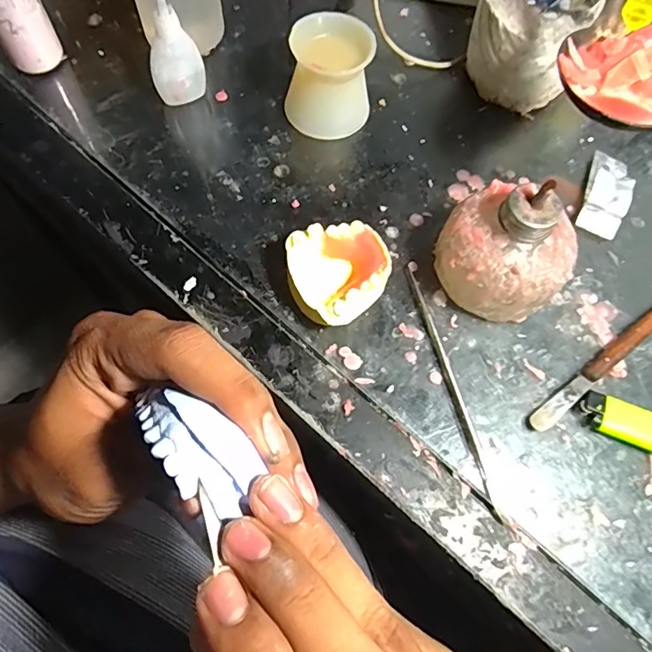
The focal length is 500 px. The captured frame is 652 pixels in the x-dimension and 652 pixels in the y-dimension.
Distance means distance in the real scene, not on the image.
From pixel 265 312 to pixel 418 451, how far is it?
0.407 ft

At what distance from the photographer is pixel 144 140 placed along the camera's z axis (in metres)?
0.347

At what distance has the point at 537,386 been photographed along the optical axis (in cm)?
29.9

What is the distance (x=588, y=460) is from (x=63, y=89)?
43.1 cm

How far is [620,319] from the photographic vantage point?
0.319 meters

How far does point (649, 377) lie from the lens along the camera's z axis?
30.6 cm

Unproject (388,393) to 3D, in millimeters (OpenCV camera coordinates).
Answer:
(37, 40, 293)

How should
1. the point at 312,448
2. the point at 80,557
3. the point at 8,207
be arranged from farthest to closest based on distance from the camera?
1. the point at 8,207
2. the point at 312,448
3. the point at 80,557

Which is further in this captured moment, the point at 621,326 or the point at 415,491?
the point at 621,326

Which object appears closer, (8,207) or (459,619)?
(459,619)

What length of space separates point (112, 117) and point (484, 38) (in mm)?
267

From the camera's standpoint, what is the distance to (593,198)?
337 millimetres

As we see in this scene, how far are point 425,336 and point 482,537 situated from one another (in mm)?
116

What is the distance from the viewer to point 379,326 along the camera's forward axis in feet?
1.015

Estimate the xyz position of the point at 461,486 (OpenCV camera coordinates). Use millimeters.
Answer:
(75, 89, 278)

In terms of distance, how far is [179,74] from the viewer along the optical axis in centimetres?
33.9

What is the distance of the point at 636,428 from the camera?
283 millimetres

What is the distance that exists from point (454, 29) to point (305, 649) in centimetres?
44.7

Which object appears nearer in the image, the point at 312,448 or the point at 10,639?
the point at 10,639

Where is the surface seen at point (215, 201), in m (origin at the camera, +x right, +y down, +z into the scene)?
(-0.075, -0.084, 0.334)

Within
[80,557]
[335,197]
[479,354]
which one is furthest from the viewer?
[335,197]

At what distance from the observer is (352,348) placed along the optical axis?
0.301 meters

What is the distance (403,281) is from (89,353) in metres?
0.201
